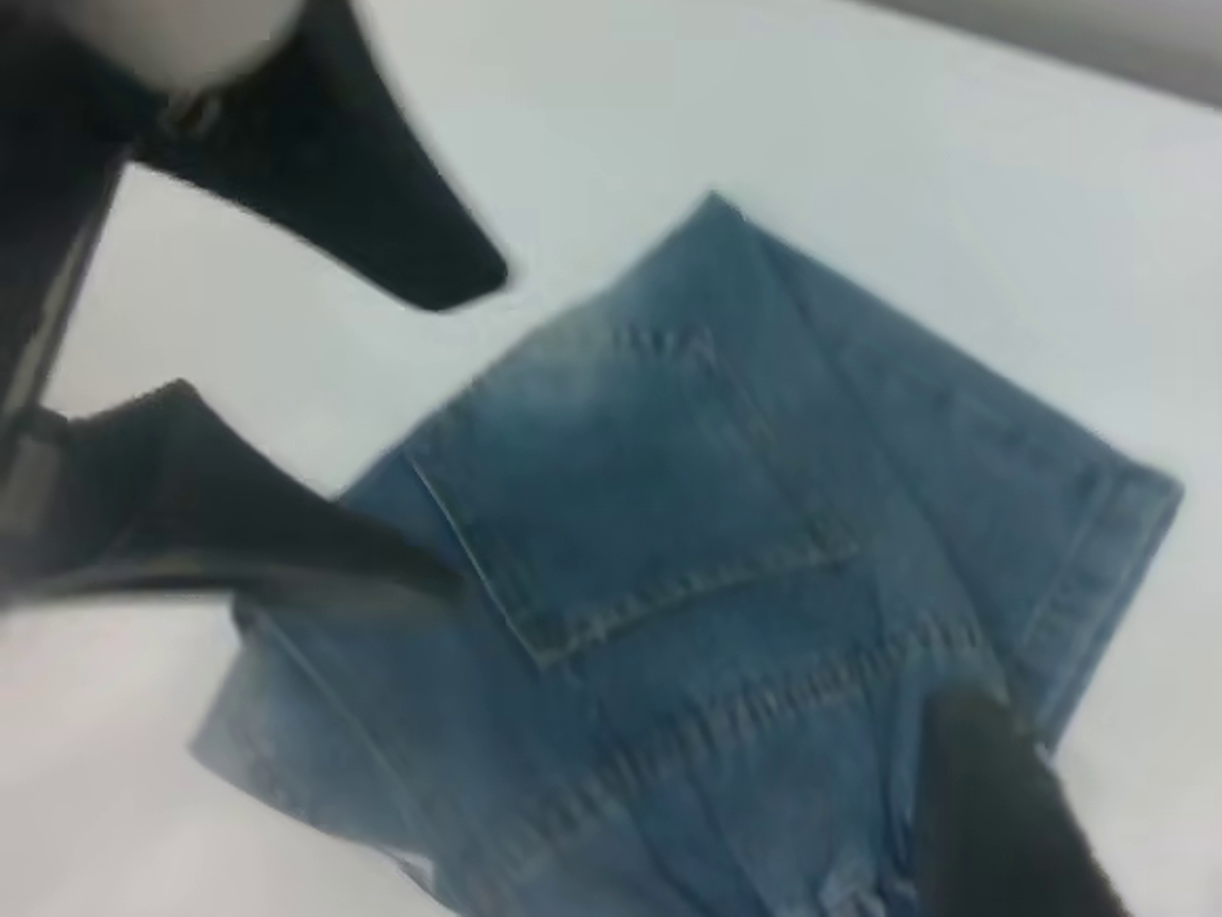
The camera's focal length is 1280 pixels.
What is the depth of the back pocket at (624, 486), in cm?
47.5
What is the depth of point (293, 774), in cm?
46.3
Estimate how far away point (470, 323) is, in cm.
53.3
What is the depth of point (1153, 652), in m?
0.423
